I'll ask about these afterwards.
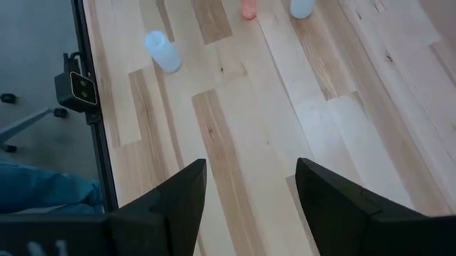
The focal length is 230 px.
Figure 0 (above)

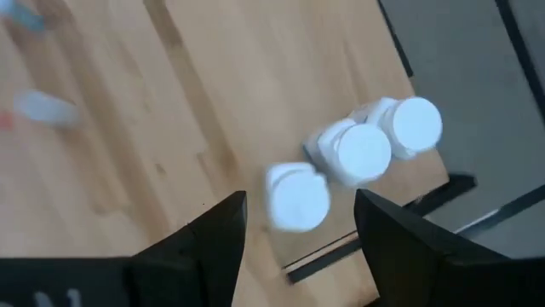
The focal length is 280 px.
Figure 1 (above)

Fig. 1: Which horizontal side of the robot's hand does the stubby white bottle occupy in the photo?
right
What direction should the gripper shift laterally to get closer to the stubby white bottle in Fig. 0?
right
